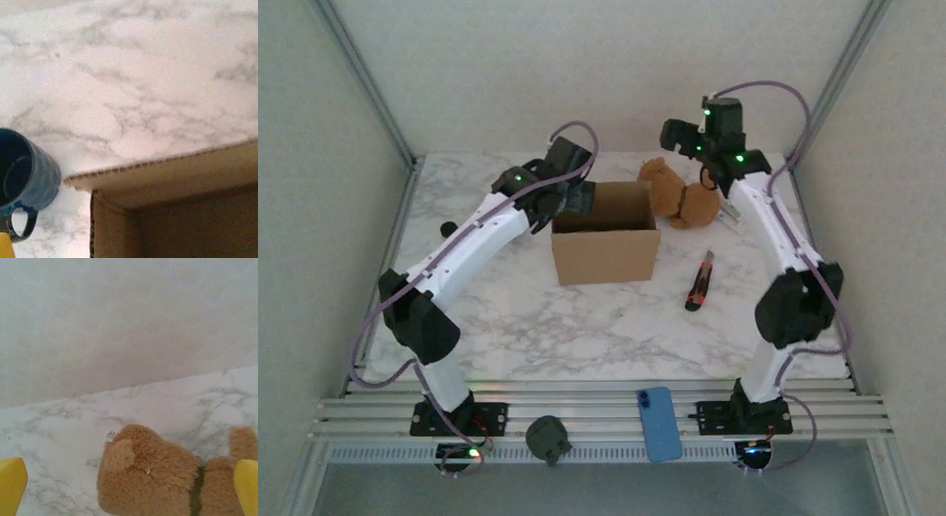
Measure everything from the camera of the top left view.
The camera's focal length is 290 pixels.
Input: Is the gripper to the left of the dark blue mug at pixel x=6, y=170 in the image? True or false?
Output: false
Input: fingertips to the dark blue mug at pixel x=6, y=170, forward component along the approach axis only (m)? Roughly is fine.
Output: 0.25
